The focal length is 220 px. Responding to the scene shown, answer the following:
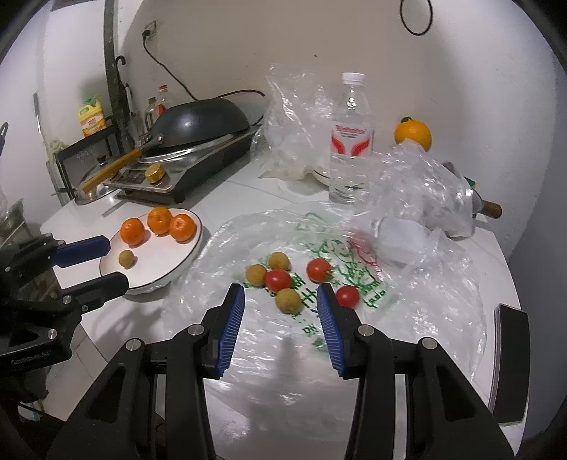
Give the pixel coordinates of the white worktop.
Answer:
[106,339]

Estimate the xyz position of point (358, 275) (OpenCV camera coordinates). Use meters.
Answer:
(0.093, 0.052, 0.243)

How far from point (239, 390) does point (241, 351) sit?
41 millimetres

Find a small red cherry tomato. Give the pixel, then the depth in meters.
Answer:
(347, 295), 0.207 meters

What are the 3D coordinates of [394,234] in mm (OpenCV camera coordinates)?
(127, 4, 219)

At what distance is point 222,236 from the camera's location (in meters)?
0.242

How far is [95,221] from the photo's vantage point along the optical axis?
0.402 meters

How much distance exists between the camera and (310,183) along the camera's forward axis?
45.2 centimetres

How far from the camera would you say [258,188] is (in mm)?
451

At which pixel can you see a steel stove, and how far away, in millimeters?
(177, 177), 354 millimeters

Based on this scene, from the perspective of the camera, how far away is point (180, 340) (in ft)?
0.220

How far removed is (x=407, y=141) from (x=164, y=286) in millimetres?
372

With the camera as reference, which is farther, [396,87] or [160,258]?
[396,87]

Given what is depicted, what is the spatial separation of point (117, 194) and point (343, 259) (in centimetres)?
64.1

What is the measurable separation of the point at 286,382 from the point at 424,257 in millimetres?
189

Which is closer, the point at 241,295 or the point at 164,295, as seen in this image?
the point at 241,295

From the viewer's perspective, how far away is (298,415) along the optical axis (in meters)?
0.130

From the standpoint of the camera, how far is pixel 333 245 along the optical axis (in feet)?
0.887

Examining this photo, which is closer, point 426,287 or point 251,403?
point 251,403

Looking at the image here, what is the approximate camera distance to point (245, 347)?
0.189 m
